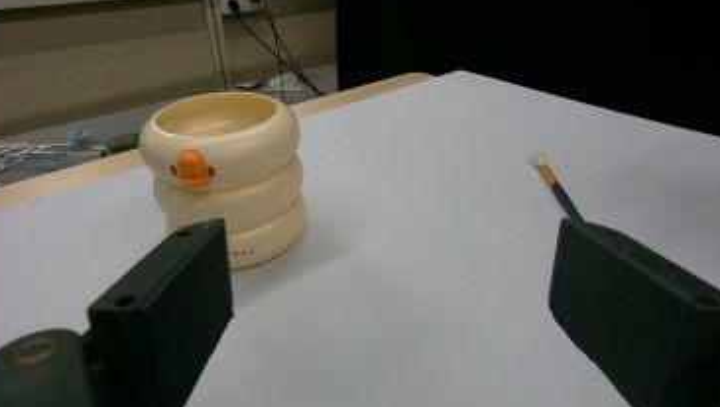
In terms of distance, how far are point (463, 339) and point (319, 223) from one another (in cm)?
15.0

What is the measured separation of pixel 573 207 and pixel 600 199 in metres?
0.037

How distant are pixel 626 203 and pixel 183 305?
0.398 metres

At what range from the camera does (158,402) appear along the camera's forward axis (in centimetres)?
6.6

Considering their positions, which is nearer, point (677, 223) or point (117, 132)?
point (677, 223)

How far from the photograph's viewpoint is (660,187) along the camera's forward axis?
0.391m

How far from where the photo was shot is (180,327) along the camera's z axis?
72mm

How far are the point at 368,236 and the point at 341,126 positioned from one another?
22.1 centimetres

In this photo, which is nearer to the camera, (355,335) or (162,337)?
(162,337)

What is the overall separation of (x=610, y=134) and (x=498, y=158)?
15.4cm

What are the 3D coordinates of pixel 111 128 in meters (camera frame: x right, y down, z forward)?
(-1.165, -0.350, 1.992)

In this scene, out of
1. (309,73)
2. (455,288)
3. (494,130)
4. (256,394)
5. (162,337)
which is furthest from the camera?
(309,73)

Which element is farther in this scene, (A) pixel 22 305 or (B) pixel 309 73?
(B) pixel 309 73

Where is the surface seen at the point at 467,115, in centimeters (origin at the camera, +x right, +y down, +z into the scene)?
(13.6, -11.2, 54.5)

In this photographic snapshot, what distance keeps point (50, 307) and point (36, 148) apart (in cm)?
217.9

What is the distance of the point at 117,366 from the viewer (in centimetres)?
6.3

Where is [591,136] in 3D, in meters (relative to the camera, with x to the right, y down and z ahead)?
(0.263, -0.076, 0.487)

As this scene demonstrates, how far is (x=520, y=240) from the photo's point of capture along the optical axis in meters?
0.328

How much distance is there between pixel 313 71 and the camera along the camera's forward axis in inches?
72.65

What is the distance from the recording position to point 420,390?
0.219m

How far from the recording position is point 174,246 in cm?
8.2

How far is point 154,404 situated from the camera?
2.58 inches

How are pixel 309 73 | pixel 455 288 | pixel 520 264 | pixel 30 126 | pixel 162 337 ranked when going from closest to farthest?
pixel 162 337
pixel 455 288
pixel 520 264
pixel 30 126
pixel 309 73
